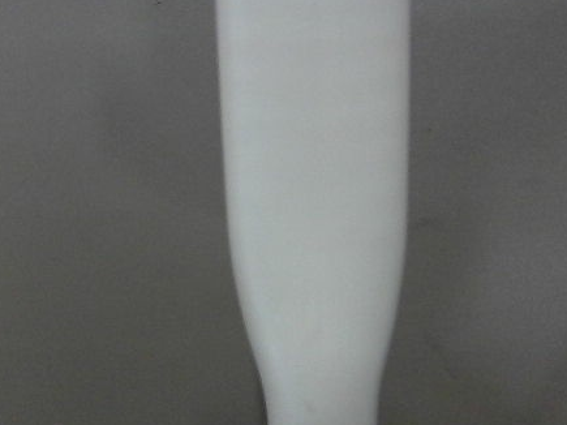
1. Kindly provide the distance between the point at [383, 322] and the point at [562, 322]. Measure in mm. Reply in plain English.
The Euclidean distance from the point at [383, 322] to the point at [562, 322] measures 186mm.
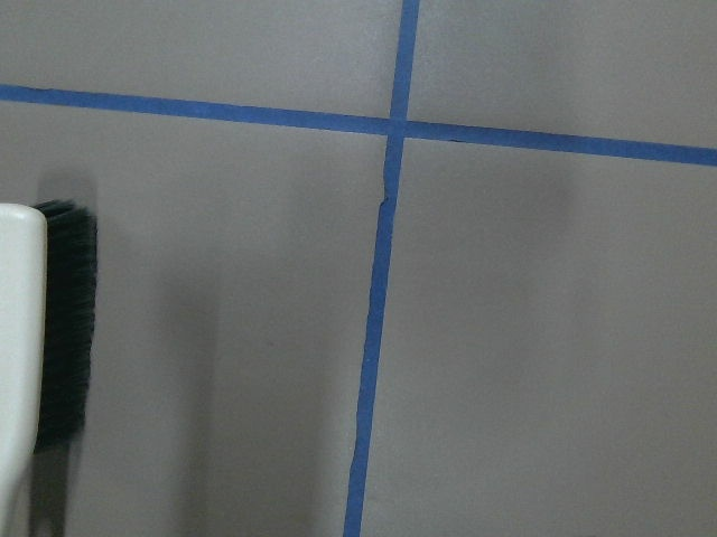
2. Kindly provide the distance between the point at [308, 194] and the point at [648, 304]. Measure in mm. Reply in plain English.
The Euclidean distance from the point at [308, 194] to the point at [648, 304] measures 212mm.
